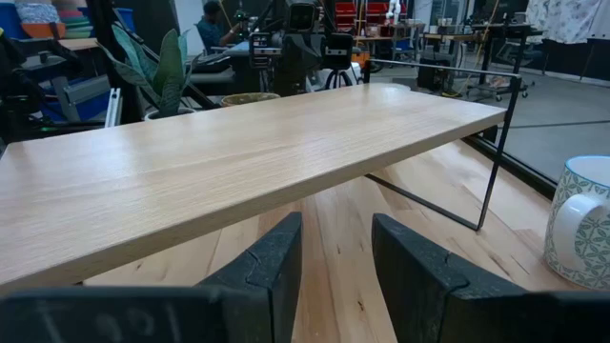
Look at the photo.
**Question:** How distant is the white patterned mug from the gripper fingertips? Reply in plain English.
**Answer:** approx 303 mm

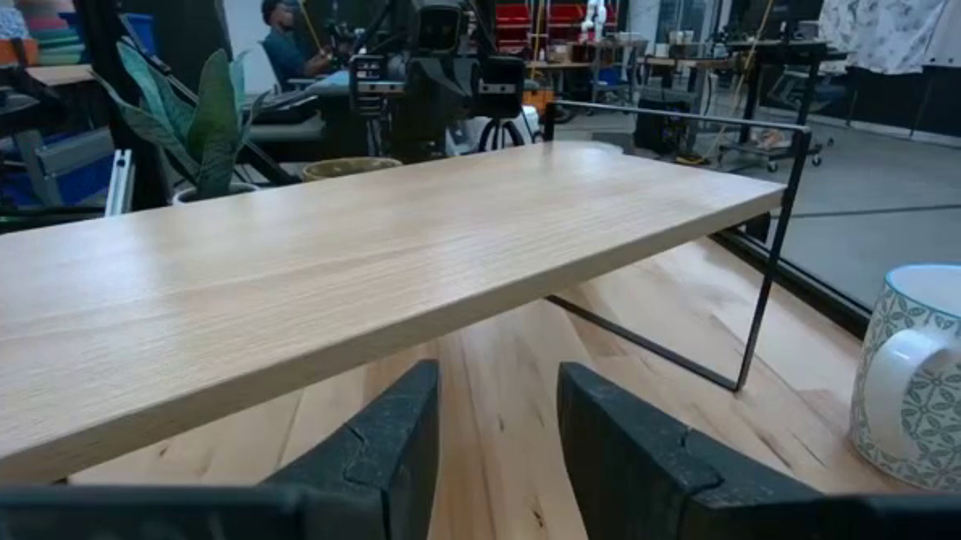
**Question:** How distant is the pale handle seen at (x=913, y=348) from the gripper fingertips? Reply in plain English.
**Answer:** approx 295 mm

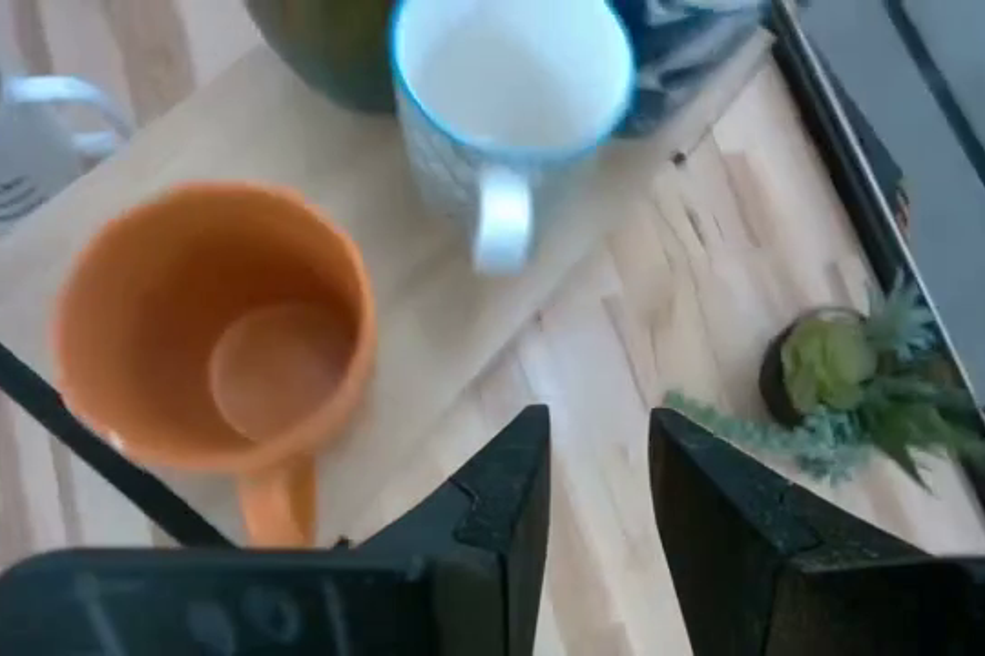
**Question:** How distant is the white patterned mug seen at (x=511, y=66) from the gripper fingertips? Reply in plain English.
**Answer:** approx 147 mm

